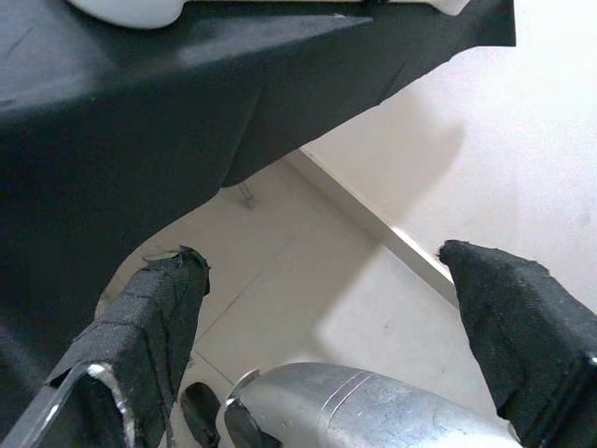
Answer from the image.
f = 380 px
Please tell me the depth of the surface at (x=405, y=231) as seen from the camera. (in inches) A rough figure will do. Leave out the unit.
41
Distance between the surface at (x=135, y=408) and the surface at (x=405, y=231) please
(in inches) A rough figure will do. Leave out the unit.
40
Compute the depth of the surface at (x=263, y=399) in camera coordinates. (in inches) A rough figure will do. Leave out the unit.
13
Depth reading at the surface at (x=366, y=416) (inches)? A rough figure will do. Leave out the unit.
10
How far off is the surface at (x=366, y=416) from the surface at (x=551, y=304) (inches)? A rough figure will do. Leave out the unit.
8
